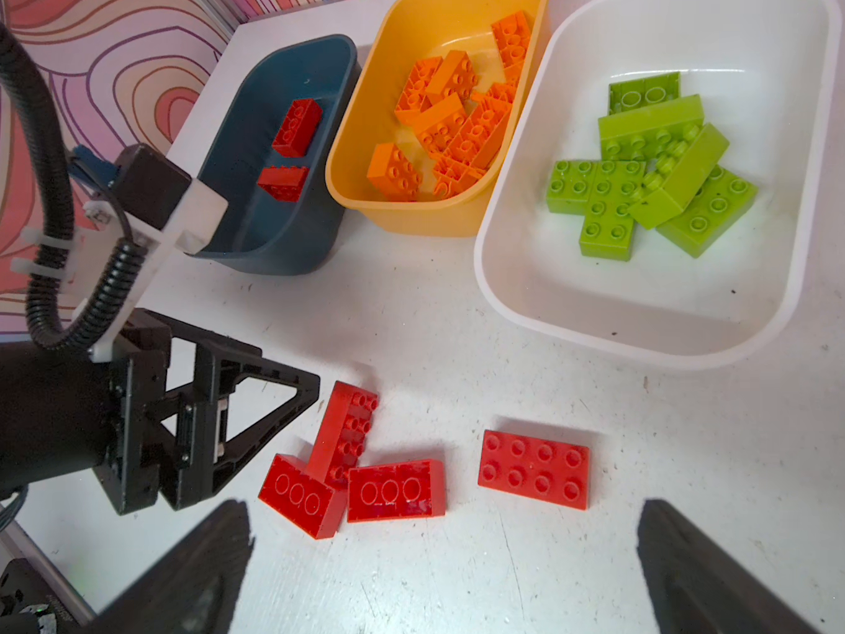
With respect to the studs-up brick near 294,492, is the red lego near 538,469 on the right or the left as seen in the photo?
Right
Would the white container near 667,308 need to be nudged right or left to be horizontally centred in the image?
Left
which way does the white container near 667,308 move in the image to get to the red lego near 538,469, up or down?
Down
Moving the white container near 667,308 toward the studs-up brick near 294,492: up or down, as seen in the picture?
Down
